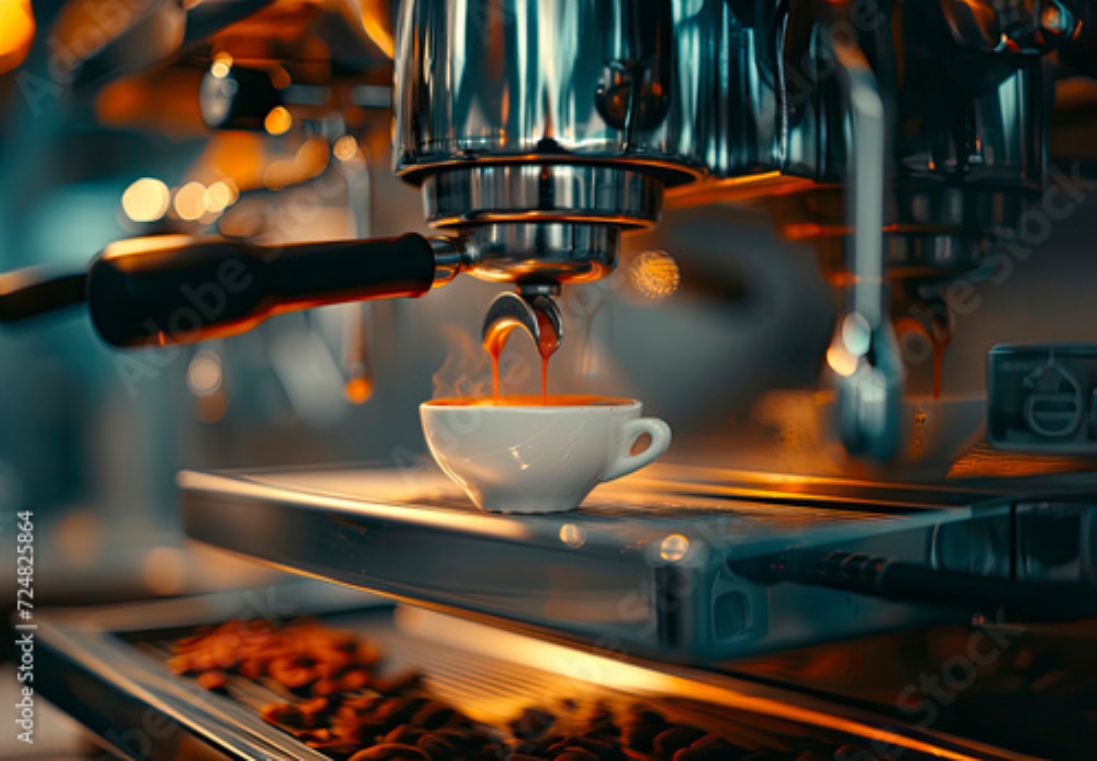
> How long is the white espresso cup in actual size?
Roughly 83 millimetres.
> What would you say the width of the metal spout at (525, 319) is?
Roughly 29 millimetres.
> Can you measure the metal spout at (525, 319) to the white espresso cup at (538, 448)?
Roughly 57 millimetres.
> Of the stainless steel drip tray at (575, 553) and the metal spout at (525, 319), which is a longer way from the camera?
The metal spout.
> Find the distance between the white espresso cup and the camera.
Roughly 605 millimetres.
